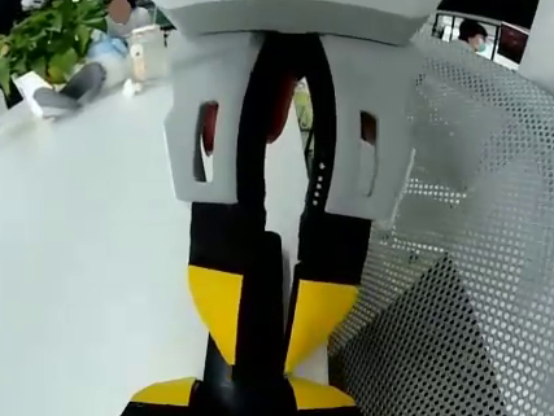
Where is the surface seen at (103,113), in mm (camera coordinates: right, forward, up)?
(-299, 397, 181)

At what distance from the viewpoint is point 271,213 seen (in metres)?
0.21

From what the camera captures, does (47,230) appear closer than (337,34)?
No

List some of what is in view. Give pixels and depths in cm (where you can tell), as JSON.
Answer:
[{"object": "green plant", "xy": [49, 33]}, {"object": "white perforated mesh panel", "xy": [517, 298]}, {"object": "white table", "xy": [36, 298], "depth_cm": 13.2}]

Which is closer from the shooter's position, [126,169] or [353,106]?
[353,106]

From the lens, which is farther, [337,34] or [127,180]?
[127,180]

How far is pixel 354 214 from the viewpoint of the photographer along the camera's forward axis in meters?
0.08

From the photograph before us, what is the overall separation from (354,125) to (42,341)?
204 mm

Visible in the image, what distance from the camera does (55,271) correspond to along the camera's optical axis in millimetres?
152

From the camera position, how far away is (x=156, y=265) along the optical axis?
0.17 meters

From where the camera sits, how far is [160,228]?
0.19 m

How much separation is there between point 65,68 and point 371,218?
66.2 centimetres

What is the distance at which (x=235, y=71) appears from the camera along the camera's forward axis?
0.249 feet

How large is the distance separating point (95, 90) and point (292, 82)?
1.915 feet

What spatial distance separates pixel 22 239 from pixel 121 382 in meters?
0.18

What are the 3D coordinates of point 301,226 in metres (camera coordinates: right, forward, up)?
(0.008, 0.088, -0.006)

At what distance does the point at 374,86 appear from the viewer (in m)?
0.07

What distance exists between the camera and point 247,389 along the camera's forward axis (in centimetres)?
9.1
